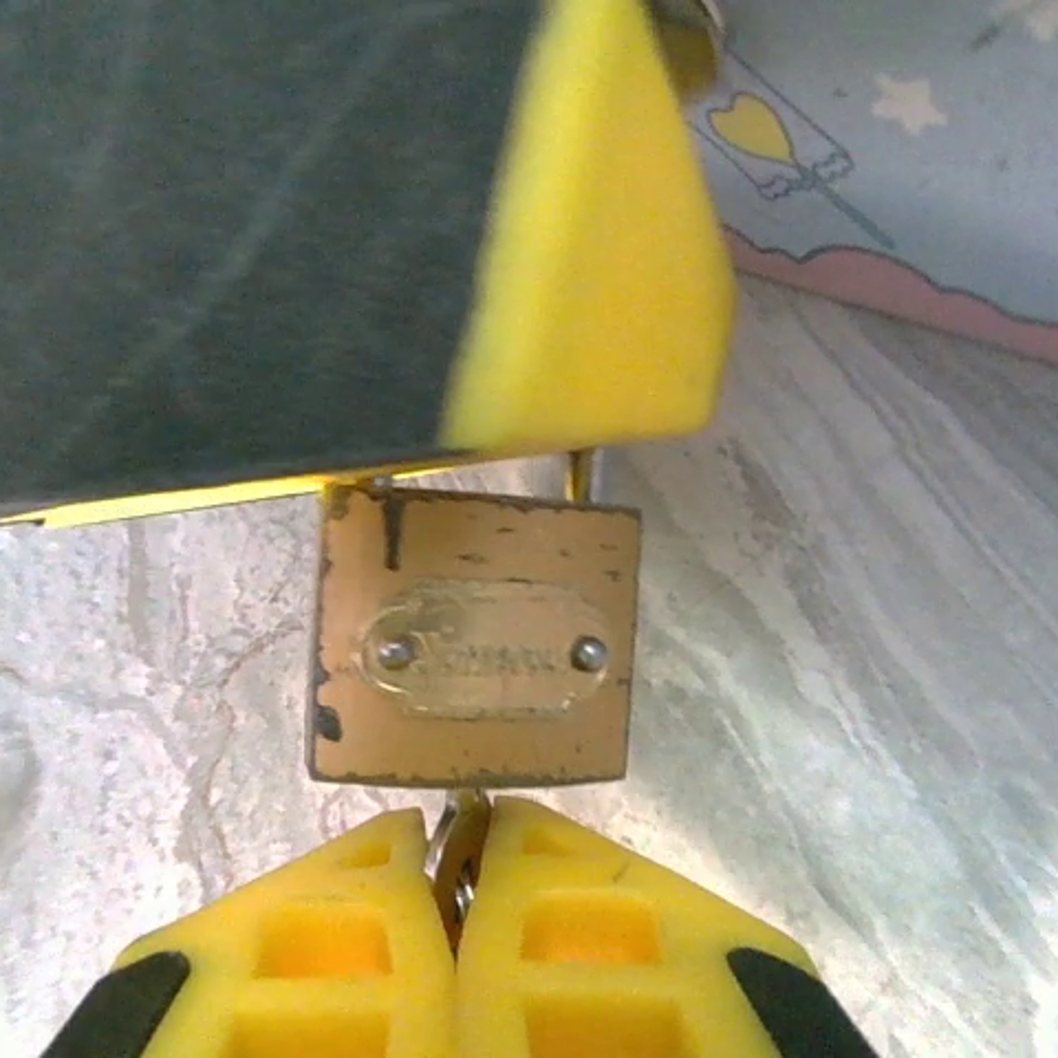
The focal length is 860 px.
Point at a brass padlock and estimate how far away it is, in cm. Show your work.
Pixel: (477, 616)
Edge pixels: (315, 612), (632, 628)
Apparent size = sqrt((632 - 315)^2 + (628 - 612)^2) = 317 px
True size ≈ 3.0 cm
Depth = focal length * true size / apparent size = 860 * 3.0 / 317 = 8.1 cm
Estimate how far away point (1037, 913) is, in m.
0.080
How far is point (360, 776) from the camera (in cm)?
7.5
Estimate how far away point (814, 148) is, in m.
0.087
